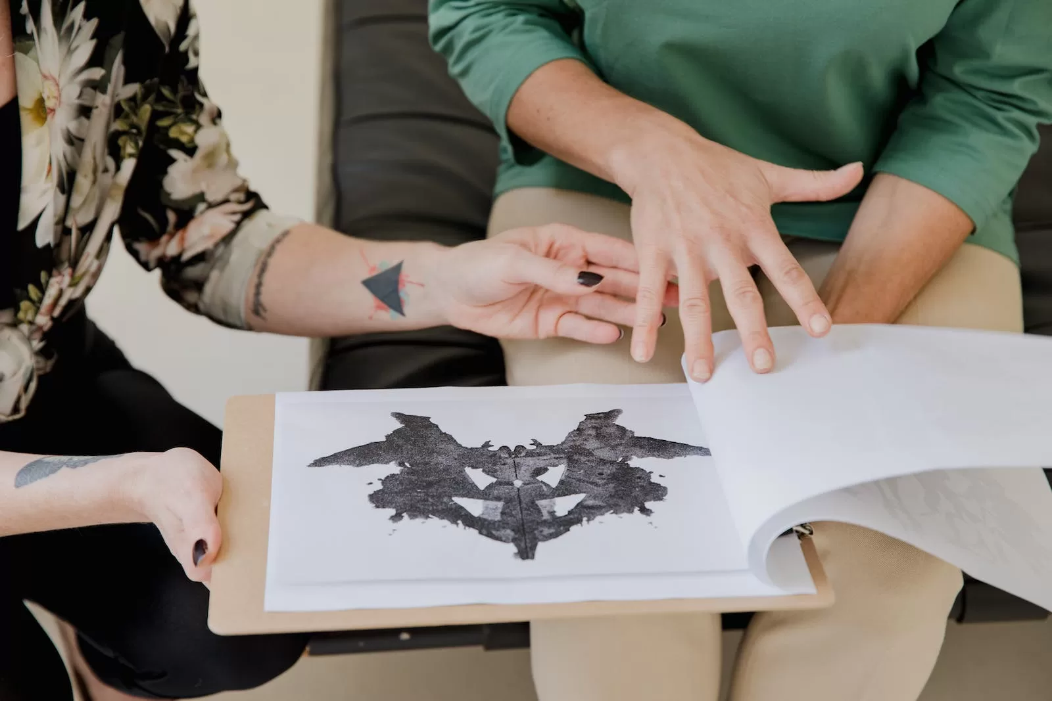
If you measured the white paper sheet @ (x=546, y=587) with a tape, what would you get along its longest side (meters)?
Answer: 0.284
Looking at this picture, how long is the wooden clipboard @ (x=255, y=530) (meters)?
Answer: 0.317
